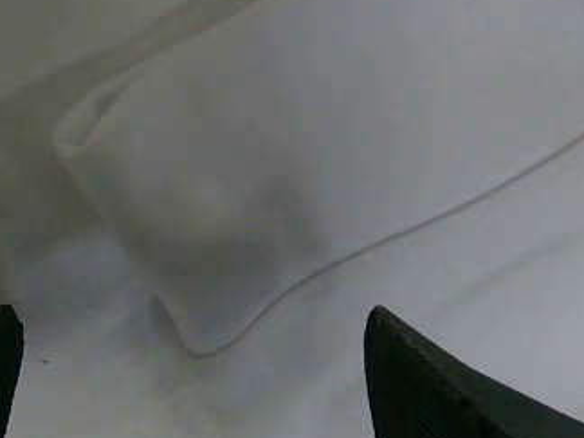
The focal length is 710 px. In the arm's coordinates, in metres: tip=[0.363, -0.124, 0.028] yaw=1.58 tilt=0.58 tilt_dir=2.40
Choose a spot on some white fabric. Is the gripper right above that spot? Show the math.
White fabric: at (379, 105)
Where the gripper would land: (157, 276)
Gap right in the picture ≈ 0.056 m
Gap up in the picture ≈ 0.034 m
Picture right, in the arm's axes = (cos(yaw), sin(yaw)) = (cos(1.58), sin(1.58)) = (-0.009, 1.000)
Picture up, in the arm's axes = (-sin(yaw), cos(yaw)) = (-1.000, -0.009)
Move = gap right × picture right + gap up × picture up = 0.056 × (-0.009, 1.000) + 0.034 × (-1.000, -0.009) = (-0.035, 0.056) m
New position = tip + move = (0.363, -0.124) + (-0.035, 0.056) = (0.328, -0.068) m
Distance to move = √((-0.035)² + 0.056²) = 0.066 m
Lined up (within 0.02 m)? 0.066 ≥ 0.02, so no
